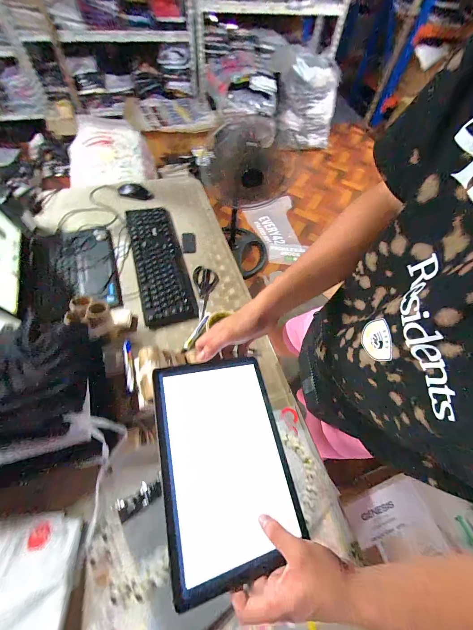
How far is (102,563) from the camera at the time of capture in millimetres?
435

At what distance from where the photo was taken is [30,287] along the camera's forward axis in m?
0.678

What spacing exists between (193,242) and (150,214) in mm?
185

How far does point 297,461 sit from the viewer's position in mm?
527

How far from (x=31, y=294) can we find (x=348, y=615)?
83.7cm

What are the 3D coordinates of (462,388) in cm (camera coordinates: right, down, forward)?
(17.5, 5.7, 20.0)

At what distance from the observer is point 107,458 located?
485 mm

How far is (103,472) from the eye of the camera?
18.78 inches

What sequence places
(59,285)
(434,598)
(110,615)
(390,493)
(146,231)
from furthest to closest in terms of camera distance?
(146,231) > (59,285) > (390,493) > (110,615) > (434,598)

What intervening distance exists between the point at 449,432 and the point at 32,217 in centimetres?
107.4

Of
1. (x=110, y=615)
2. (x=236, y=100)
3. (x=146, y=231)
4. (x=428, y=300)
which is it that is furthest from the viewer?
(x=236, y=100)

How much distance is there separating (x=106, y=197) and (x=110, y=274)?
346mm

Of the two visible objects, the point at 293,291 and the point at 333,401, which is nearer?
the point at 293,291

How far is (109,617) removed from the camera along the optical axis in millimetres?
405

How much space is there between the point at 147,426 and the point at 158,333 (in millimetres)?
235

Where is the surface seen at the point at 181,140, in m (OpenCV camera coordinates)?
(-0.484, -1.542, 2.270)

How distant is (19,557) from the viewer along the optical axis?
417 millimetres

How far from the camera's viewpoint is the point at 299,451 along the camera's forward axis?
0.540m

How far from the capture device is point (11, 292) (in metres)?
0.621

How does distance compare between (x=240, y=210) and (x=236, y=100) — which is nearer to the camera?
(x=240, y=210)

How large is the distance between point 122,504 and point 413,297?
0.560 metres

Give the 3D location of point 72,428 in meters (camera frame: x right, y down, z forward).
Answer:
(-0.269, 0.187, 0.422)

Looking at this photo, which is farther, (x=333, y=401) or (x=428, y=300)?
(x=333, y=401)
